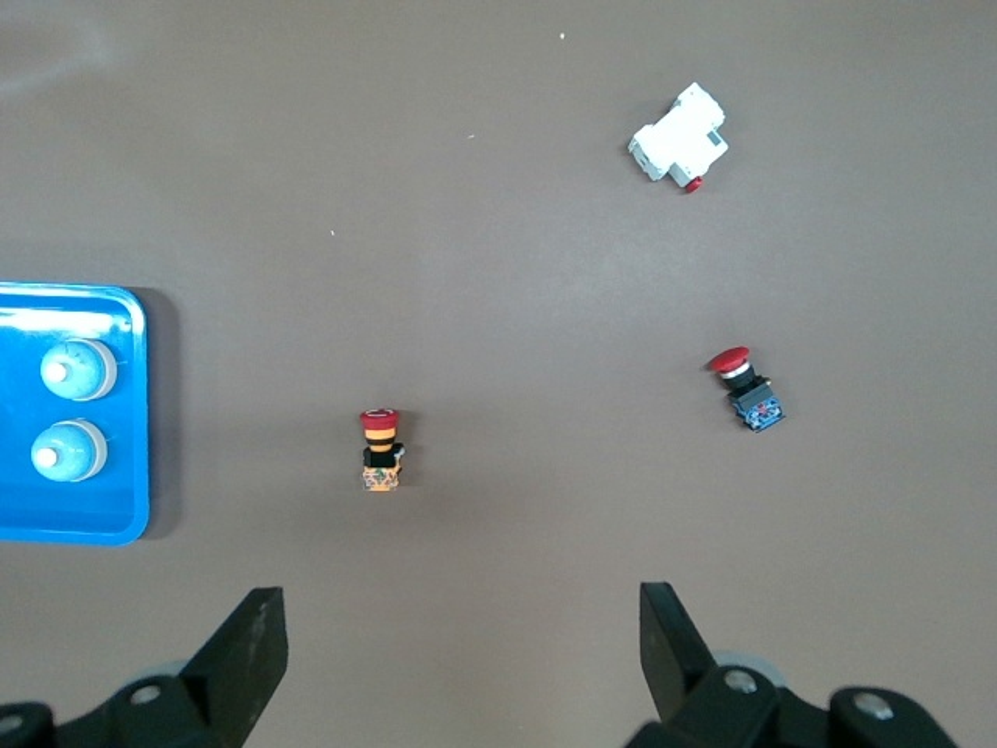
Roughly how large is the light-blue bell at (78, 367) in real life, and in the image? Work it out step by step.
True size ≈ 6.2 cm
Endpoints: (78, 338), (78, 401)
Size in pixels = 401 − 338 = 63 px
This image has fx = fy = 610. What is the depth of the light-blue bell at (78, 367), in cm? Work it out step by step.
Depth = focal length × true size ÷ size in pixels = 610 × 6.2 ÷ 63 = 60.0 cm
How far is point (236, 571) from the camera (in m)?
0.637
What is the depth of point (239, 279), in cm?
61.0
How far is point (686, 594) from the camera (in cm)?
62.0
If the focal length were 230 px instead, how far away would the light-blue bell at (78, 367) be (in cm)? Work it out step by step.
Depth = focal length × true size ÷ size in pixels = 230 × 6.2 ÷ 63 = 22.6 cm
